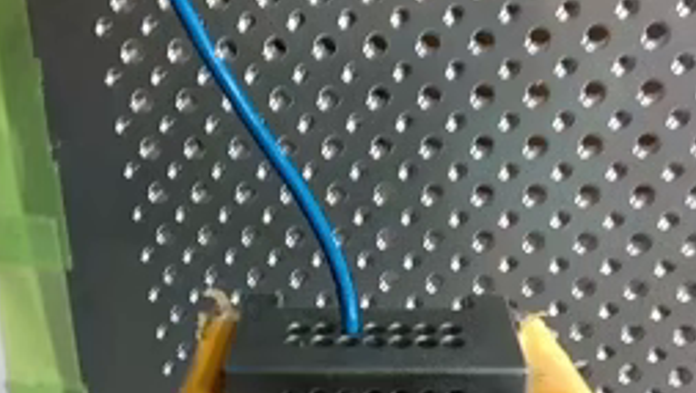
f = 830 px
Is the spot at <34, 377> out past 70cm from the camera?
No.
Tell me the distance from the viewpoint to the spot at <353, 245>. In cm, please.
About 35cm.
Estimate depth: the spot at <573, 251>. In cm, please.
About 33cm.
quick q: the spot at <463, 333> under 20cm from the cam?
Yes.
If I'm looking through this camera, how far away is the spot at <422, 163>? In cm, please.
About 33cm.
